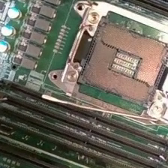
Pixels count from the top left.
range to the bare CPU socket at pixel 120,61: 22.7 centimetres
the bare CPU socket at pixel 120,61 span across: 5.8 centimetres
